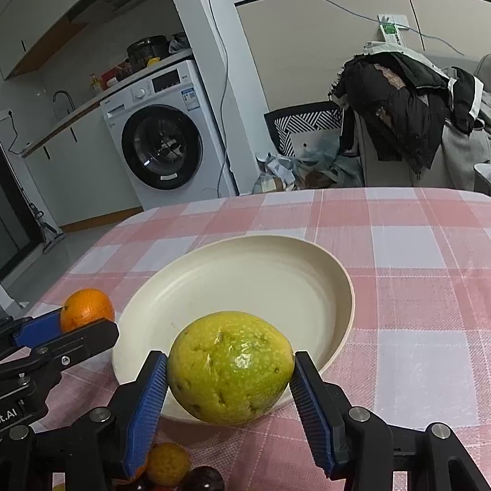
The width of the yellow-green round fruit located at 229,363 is 4.7 centimetres.
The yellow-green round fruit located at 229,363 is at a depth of 10.1 centimetres.
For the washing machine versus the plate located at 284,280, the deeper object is the washing machine.
